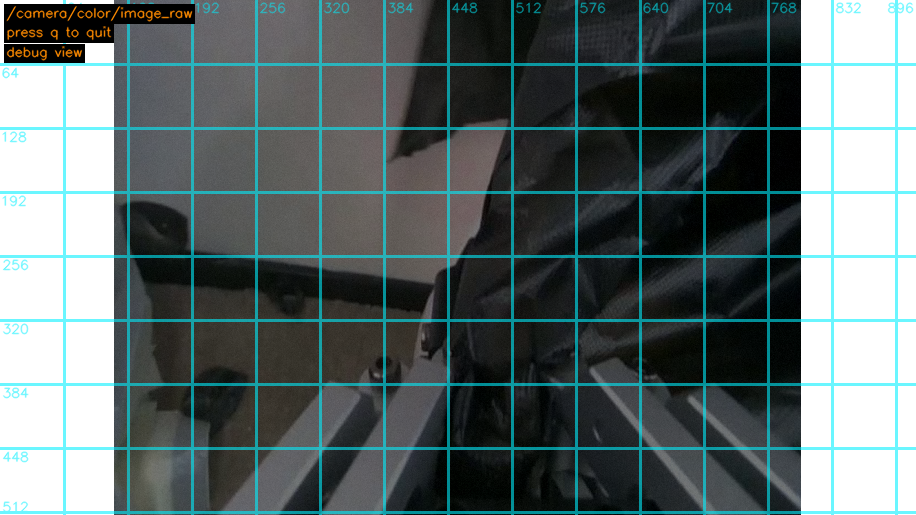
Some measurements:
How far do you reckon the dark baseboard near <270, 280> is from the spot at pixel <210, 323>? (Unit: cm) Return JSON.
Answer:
{"result_cm": 8.3}
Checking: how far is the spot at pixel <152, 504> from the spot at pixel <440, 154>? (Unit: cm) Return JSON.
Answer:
{"result_cm": 39.4}
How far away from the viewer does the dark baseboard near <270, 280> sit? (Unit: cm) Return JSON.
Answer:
{"result_cm": 50.6}
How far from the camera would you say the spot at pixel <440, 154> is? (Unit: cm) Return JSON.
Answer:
{"result_cm": 42.6}
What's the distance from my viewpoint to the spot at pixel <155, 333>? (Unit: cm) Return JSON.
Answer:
{"result_cm": 44.4}
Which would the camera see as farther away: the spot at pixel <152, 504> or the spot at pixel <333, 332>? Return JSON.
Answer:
{"result": "spot at pixel <333, 332>"}
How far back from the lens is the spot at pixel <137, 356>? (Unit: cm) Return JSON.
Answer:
{"result_cm": 35.6}
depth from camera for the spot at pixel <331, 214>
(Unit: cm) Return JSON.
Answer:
{"result_cm": 46.3}
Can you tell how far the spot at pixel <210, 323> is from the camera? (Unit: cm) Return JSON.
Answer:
{"result_cm": 47.4}
